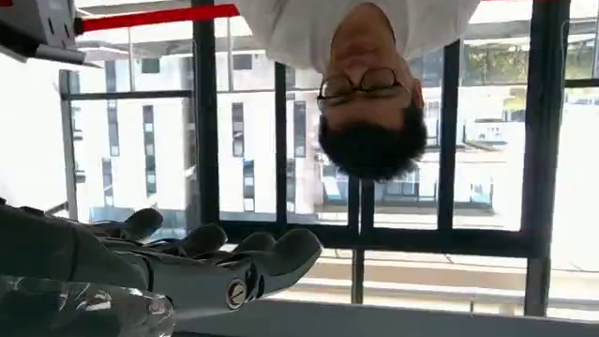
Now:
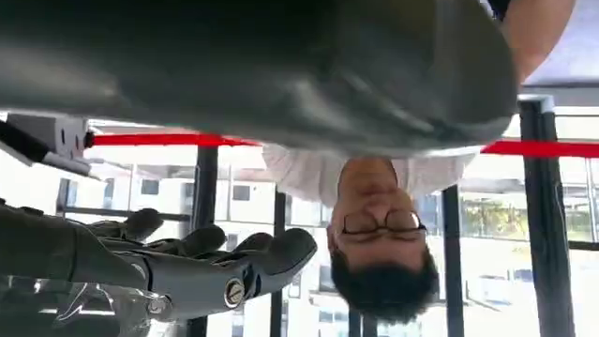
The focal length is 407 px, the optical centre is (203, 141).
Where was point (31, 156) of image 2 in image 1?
[22, 51]
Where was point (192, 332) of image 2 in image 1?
[206, 196]
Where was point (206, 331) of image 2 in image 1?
[219, 193]
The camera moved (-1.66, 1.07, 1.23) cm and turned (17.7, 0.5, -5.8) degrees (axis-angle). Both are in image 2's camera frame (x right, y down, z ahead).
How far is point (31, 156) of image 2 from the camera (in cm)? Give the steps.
In image 1: (22, 51)
Lens distortion: small
With the camera's turn undone = (22, 51) rotated by (-17.7, -0.5, 5.8) degrees = (26, 160)
Disparity in x = 26 − 31 = -5 px, too small to triangulate
Depth ≈ 106.5 cm
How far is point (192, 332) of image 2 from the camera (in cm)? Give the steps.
In image 1: (206, 196)
Lens distortion: small
With the camera's turn undone = (206, 196) rotated by (-17.7, -0.5, 5.8) degrees = (190, 334)
Disparity in x = 190 − 192 = -2 px, too small to triangulate
Depth ≈ 328.3 cm
